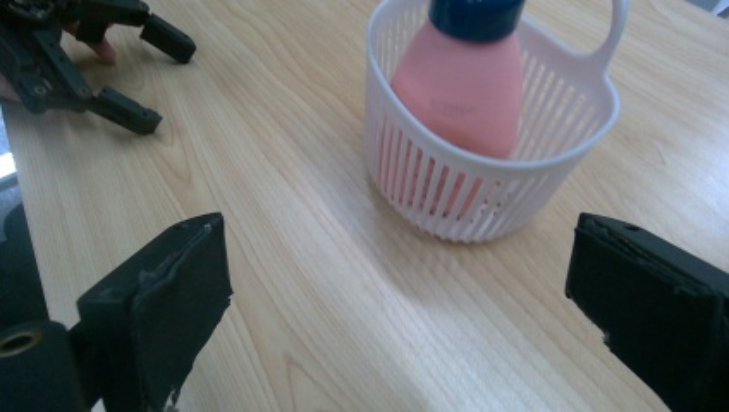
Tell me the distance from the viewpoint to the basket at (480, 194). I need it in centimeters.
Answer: 17.0 cm
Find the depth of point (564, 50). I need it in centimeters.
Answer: 18.0 cm
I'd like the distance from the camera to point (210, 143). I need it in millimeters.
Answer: 276 mm
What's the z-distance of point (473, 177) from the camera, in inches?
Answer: 6.2 in
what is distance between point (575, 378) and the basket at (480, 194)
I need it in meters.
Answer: 0.110 m
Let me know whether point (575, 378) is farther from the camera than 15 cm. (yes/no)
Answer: Yes
